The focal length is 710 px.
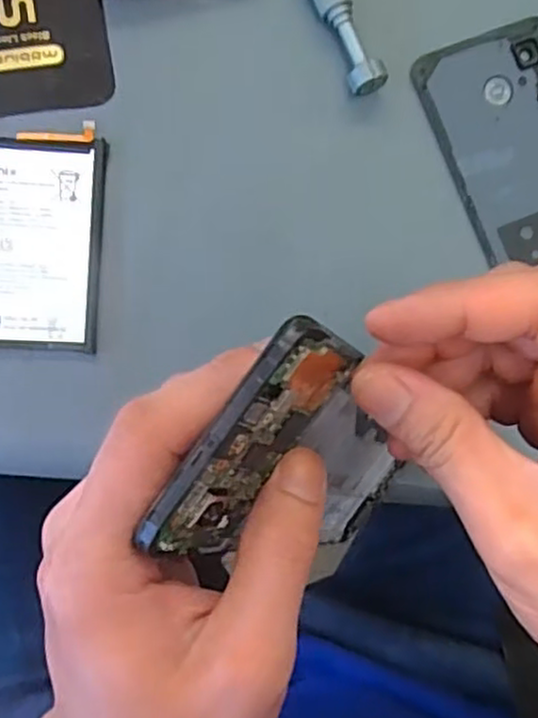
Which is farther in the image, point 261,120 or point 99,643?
point 261,120

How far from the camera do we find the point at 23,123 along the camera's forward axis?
317 millimetres

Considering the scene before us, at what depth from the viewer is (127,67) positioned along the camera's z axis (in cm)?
32.6

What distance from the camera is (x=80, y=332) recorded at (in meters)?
0.312

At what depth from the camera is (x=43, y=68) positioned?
0.323 meters

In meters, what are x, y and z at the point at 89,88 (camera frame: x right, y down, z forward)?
(-0.081, -0.123, 0.323)

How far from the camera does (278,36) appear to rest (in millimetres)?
332

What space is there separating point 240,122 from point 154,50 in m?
0.051

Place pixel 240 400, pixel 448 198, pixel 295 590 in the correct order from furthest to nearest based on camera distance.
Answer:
pixel 448 198
pixel 295 590
pixel 240 400

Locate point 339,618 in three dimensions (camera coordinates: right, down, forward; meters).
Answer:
(0.042, 0.153, 0.420)

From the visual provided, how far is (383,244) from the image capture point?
338mm

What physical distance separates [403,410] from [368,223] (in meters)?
0.165

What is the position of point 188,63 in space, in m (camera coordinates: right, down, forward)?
(-0.037, -0.139, 0.331)

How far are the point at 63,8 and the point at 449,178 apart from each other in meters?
0.195

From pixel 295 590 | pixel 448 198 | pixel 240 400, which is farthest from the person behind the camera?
pixel 448 198

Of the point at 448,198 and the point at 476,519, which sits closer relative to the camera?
the point at 476,519

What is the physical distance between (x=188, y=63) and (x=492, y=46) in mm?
146

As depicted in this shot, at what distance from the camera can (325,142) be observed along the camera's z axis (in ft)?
1.102

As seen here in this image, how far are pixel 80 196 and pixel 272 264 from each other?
0.302ft

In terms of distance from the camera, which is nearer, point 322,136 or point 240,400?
point 240,400

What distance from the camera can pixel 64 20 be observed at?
0.325 m

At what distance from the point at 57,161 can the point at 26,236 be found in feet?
0.119

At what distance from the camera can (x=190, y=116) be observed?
1.084 feet
